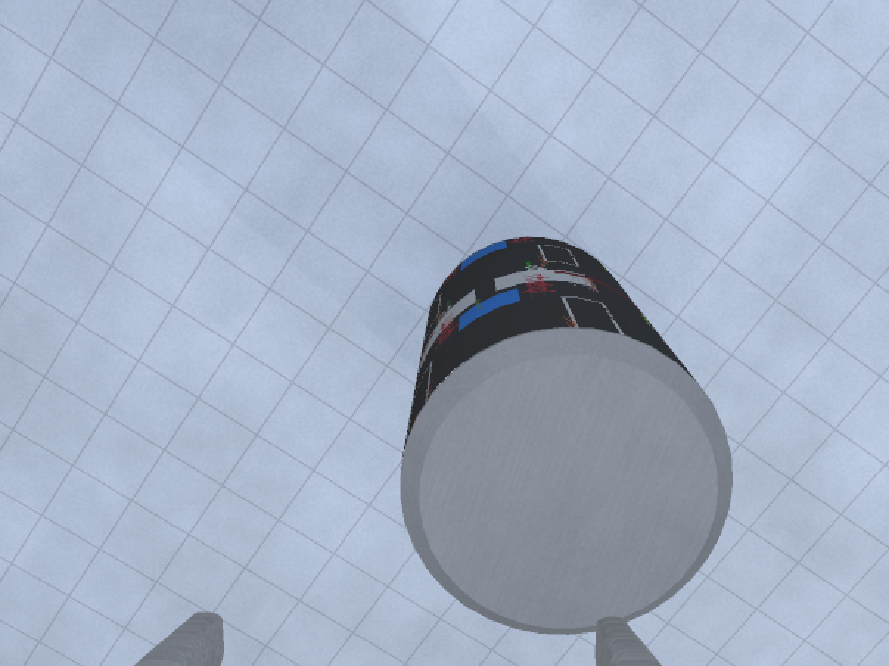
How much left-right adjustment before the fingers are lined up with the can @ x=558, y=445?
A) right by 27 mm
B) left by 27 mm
A
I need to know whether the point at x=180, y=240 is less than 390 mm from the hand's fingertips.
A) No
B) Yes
B
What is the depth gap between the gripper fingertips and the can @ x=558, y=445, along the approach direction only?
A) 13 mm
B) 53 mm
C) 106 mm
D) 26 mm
D
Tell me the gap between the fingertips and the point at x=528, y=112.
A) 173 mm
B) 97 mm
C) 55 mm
A
